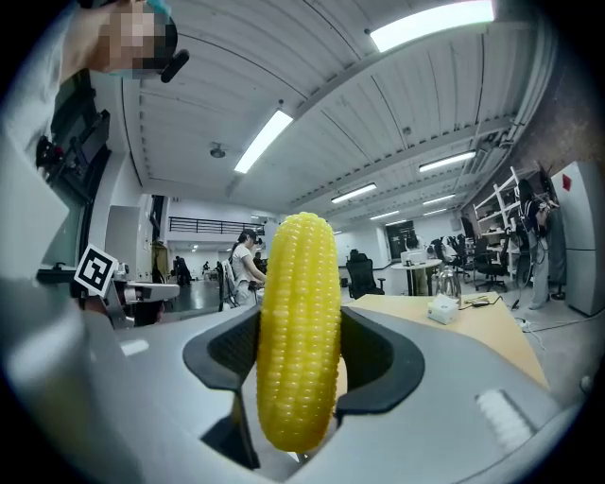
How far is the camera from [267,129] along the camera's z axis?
129.9 centimetres

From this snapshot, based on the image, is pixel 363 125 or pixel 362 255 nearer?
pixel 363 125

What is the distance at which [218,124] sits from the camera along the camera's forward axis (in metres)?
1.40

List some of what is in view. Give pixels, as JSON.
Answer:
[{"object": "yellow corn cob", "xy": [297, 331]}]

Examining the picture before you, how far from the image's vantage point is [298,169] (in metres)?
2.73

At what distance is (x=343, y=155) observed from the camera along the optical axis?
7.777ft

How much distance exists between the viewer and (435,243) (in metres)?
3.35

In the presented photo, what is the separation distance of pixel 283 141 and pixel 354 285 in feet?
8.99

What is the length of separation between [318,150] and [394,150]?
4.896 ft

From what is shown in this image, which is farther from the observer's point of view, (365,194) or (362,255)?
(365,194)

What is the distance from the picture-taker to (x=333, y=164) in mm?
2617

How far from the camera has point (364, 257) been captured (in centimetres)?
265.2

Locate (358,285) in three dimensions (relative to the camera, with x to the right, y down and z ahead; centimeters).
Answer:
(106.5, 94.5, 250.9)

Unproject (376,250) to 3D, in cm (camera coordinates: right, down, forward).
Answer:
(277.2, 55.8, 494.8)

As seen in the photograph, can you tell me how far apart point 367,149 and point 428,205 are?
12.419 feet

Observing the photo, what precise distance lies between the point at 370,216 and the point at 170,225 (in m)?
9.12

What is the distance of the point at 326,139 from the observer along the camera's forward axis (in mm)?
1970

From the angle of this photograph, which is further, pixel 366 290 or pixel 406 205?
pixel 406 205
